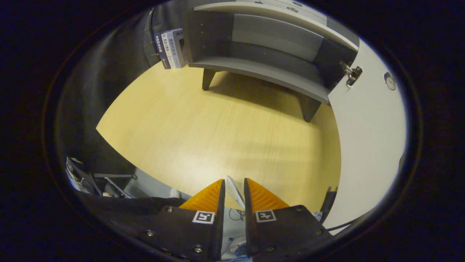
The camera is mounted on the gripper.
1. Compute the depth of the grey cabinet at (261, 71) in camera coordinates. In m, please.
Roughly 0.211m.
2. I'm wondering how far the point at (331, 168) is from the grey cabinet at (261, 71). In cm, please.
Just about 36.6cm.
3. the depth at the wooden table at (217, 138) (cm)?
Around 27.4cm.
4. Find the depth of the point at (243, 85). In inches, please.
14.2in, roughly.
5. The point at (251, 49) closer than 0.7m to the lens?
yes
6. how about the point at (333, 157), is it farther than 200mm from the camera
yes
